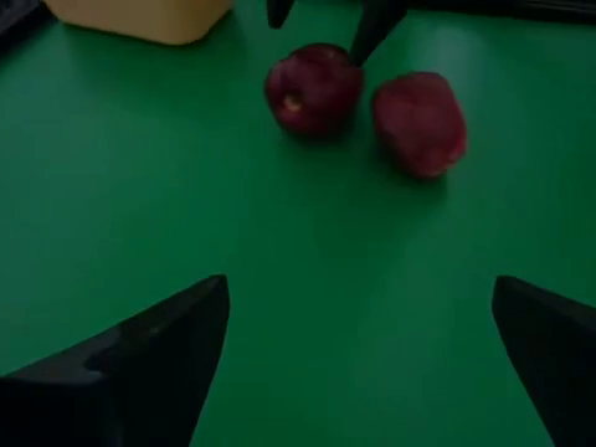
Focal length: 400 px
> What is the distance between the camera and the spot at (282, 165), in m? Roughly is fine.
0.32 m
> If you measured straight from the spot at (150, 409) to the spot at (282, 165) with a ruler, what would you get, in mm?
265 mm
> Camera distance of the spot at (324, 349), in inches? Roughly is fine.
9 in
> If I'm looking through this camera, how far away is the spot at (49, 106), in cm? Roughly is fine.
38 cm
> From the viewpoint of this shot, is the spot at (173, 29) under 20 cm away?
No
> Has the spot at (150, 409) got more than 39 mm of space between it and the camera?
Yes
